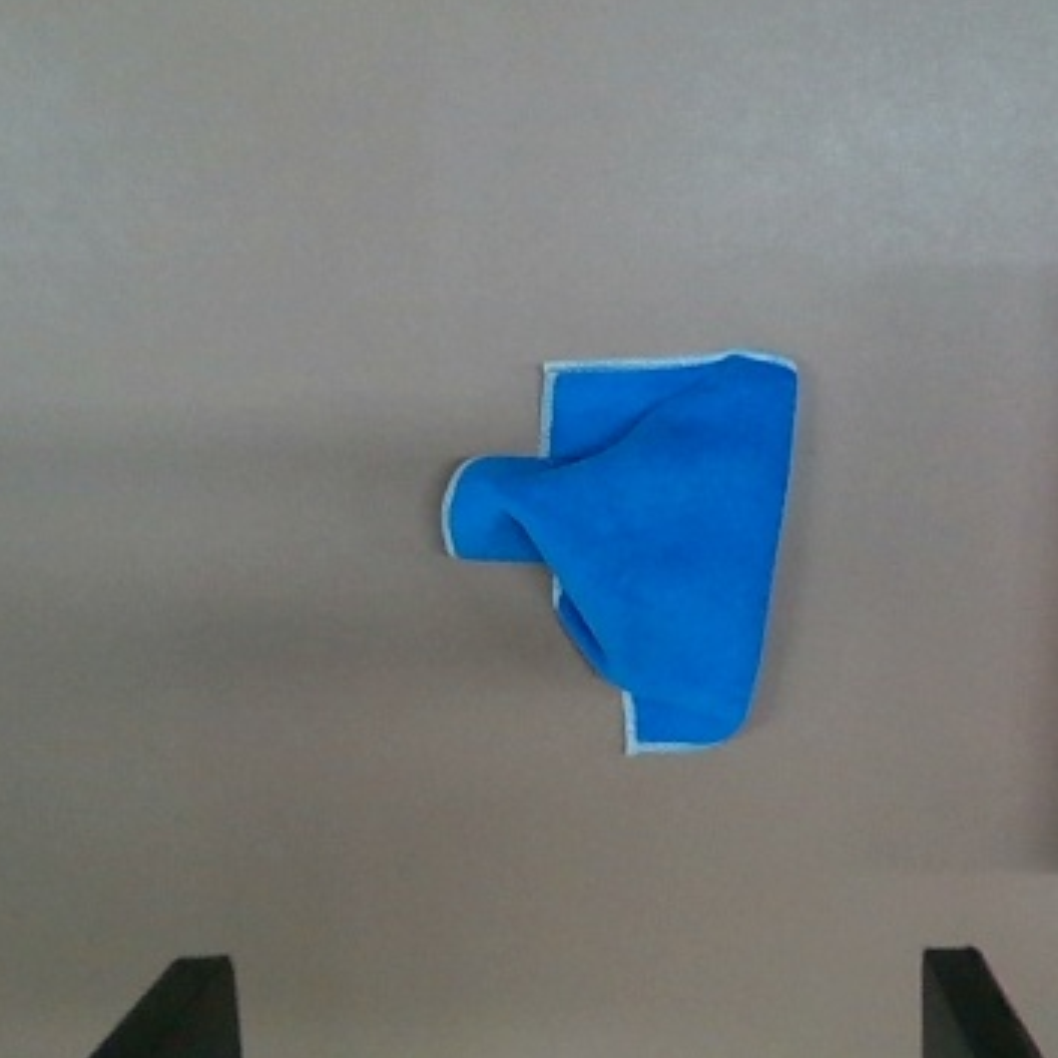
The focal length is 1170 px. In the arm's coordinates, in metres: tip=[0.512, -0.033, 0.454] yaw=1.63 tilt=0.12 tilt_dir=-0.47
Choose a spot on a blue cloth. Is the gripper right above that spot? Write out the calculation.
Blue cloth: at (650, 497)
Where the gripper would land: (684, 477)
Error right in the picture ≈ -0.017 m
Error up in the picture ≈ -0.009 m
Picture right, in the arm's axes = (cos(yaw), sin(yaw)) = (cos(1.63), sin(1.63)) = (-0.059, 0.998)
Picture up, in the arm's axes = (-sin(yaw), cos(yaw)) = (-0.998, -0.059)
Move = error right × picture right + error up × picture up = -0.017 × (-0.059, 0.998) + (-0.009) × (-0.998, -0.059) = (0.010, -0.016) m
New position = tip + move = (0.512, -0.033) + (0.010, -0.016) = (0.522, -0.049) m
Length of the move = √(0.010² + (-0.016)²) = 0.019 m
Lined up (within 0.02 m)? 0.019 < 0.02, so yes
